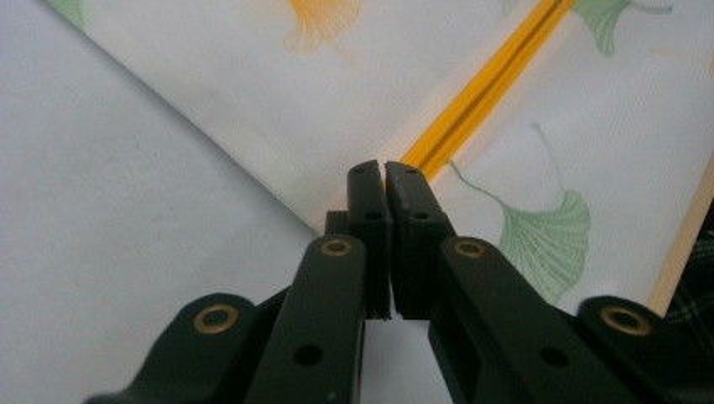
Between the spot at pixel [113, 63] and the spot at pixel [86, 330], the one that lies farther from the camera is the spot at pixel [113, 63].
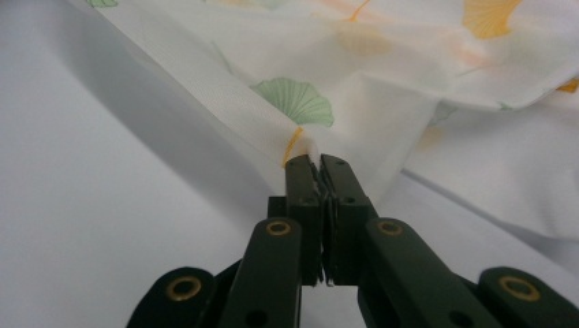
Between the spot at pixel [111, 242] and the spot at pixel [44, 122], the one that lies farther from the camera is the spot at pixel [44, 122].
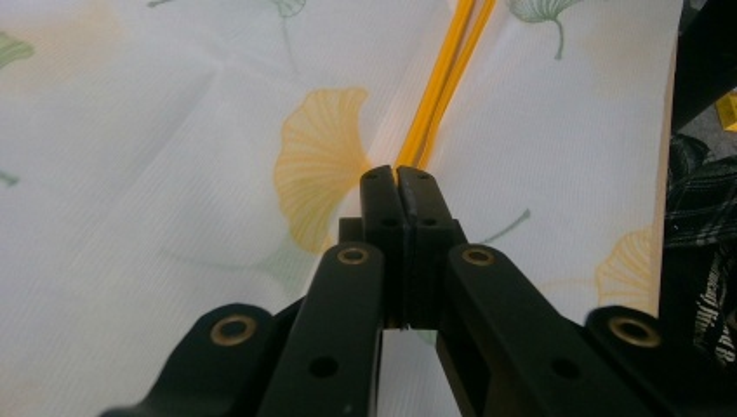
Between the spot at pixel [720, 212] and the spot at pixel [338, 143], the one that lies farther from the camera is the spot at pixel [720, 212].
